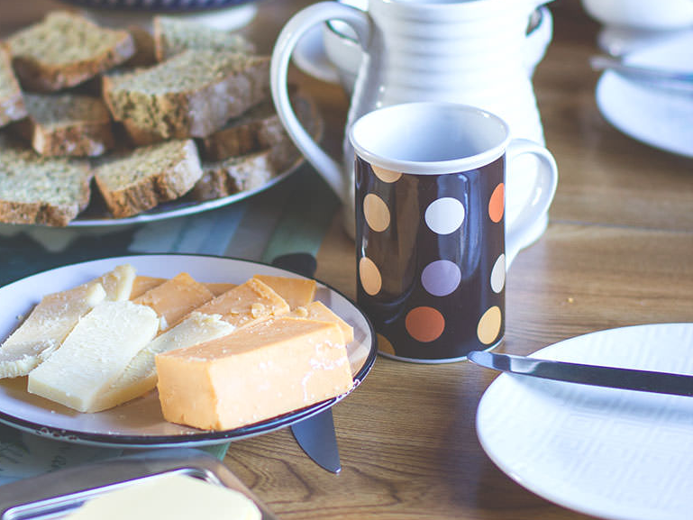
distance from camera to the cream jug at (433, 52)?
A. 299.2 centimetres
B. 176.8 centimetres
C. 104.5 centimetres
C. 104.5 centimetres
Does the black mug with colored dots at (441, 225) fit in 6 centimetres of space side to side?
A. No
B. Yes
A. No
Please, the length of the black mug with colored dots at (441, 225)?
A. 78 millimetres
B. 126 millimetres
B. 126 millimetres
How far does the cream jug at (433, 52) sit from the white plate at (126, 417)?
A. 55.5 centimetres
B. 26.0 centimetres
B. 26.0 centimetres
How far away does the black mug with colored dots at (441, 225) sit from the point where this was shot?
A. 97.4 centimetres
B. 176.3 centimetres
A. 97.4 centimetres
